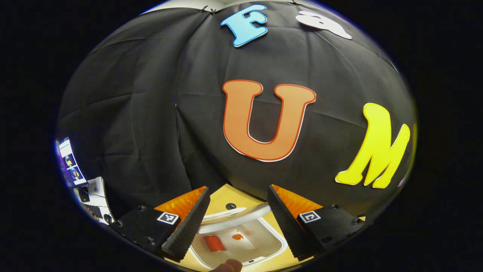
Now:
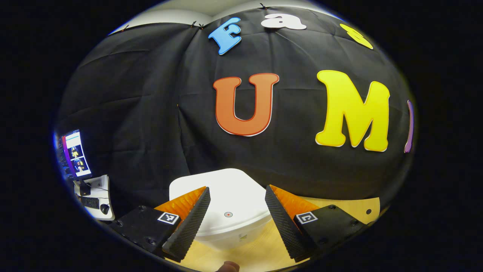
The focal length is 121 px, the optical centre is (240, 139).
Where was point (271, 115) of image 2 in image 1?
[295, 143]
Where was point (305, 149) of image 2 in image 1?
[321, 184]
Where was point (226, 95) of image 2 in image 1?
[241, 104]
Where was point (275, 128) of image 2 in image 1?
[296, 158]
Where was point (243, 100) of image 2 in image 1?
[263, 116]
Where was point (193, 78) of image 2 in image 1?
[198, 73]
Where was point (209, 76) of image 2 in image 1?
[219, 73]
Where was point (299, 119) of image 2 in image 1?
[327, 154]
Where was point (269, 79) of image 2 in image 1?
[303, 96]
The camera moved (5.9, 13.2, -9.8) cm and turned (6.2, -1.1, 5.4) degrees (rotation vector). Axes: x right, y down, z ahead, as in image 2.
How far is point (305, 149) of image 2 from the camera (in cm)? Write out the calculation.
Match in image 1: (321, 184)
Lens distortion: too large to triangulate
Estimated depth ≈ 37.7 cm
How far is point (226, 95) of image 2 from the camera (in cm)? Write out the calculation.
Match in image 1: (241, 104)
Lens distortion: too large to triangulate
Estimated depth ≈ 50.2 cm
